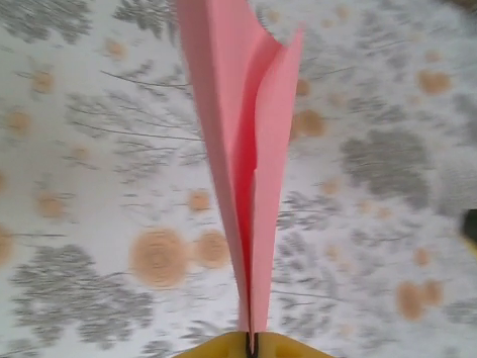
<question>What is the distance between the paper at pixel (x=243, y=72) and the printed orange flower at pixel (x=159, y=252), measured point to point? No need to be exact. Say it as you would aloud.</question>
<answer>eight inches</answer>
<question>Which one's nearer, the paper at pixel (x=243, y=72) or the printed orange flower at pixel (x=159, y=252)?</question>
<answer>the paper</answer>
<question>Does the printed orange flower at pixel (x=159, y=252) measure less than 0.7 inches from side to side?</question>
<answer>no</answer>
